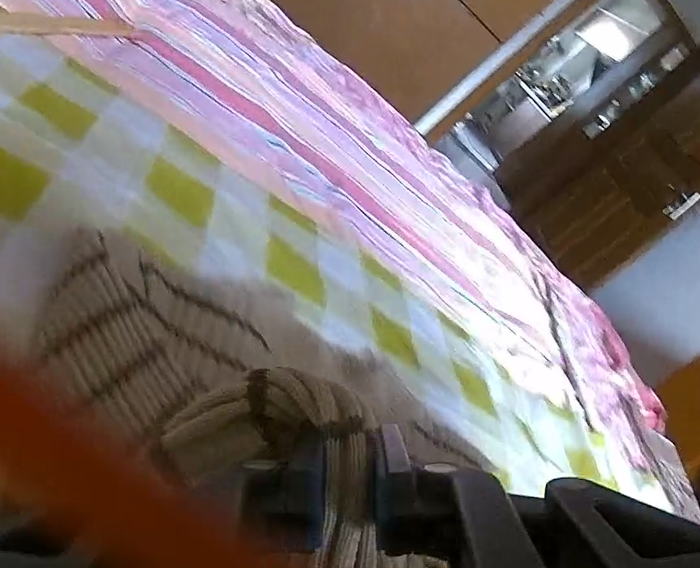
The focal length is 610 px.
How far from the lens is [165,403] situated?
0.838ft

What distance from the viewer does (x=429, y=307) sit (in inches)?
25.23

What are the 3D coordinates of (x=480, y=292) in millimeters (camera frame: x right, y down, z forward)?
(182, 12, 835)

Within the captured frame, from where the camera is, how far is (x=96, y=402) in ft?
0.762

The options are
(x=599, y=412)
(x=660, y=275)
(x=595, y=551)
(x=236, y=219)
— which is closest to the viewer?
(x=595, y=551)

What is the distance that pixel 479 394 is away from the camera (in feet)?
1.886

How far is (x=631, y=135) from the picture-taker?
2961 millimetres

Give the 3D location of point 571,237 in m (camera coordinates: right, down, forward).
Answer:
(1.111, -0.235, 2.904)

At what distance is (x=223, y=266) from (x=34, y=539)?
33.8cm

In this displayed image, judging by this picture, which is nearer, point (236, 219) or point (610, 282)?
point (236, 219)

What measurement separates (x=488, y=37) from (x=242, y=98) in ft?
5.837

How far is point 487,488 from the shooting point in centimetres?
9.5

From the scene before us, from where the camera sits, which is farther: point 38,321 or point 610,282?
point 610,282

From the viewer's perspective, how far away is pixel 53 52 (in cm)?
44.0

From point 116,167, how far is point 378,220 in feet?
1.258

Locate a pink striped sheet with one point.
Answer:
[264,41]

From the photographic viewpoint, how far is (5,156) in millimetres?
310

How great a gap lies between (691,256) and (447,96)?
1.277 m
